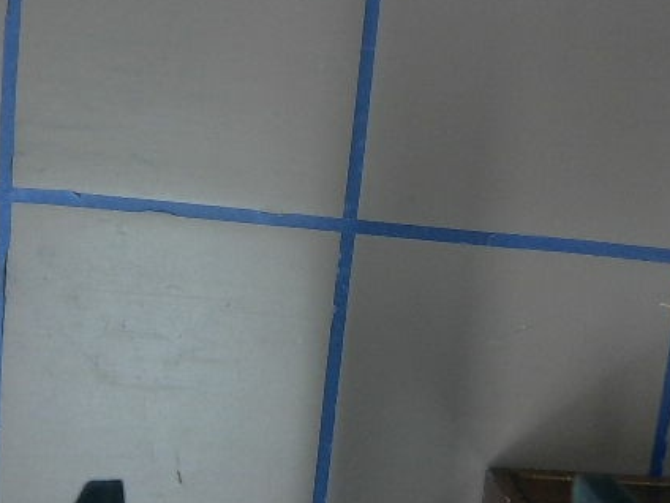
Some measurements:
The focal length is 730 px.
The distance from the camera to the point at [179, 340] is 518 millimetres.
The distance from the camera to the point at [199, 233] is 508 millimetres.
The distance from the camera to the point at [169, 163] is 501 millimetres.
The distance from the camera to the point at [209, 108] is 497 millimetres.
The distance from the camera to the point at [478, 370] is 532 millimetres.
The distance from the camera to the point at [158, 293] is 513 millimetres.
